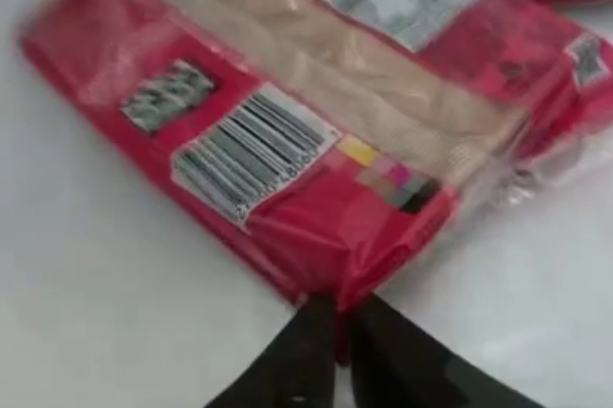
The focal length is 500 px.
> Is the breadth of the barcode at (x=256, y=151) smaller than 0.6 in? True or false?
False
